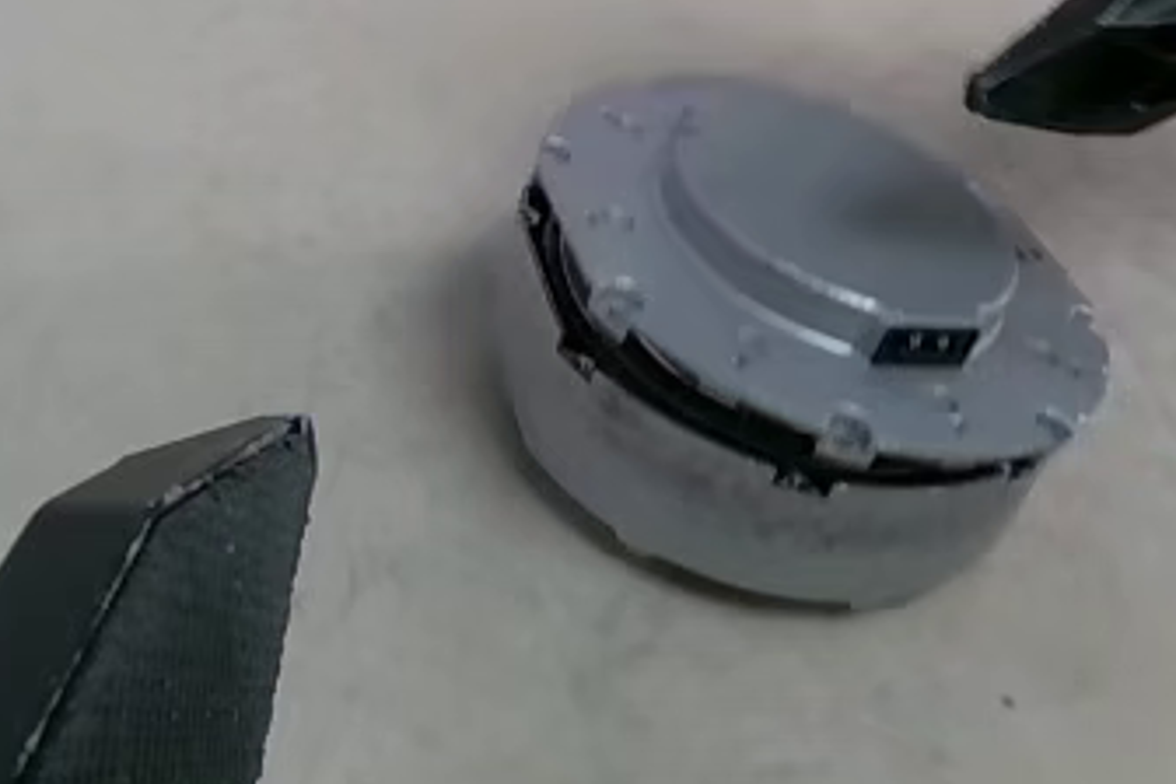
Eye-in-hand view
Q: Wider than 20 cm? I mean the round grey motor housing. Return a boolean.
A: false
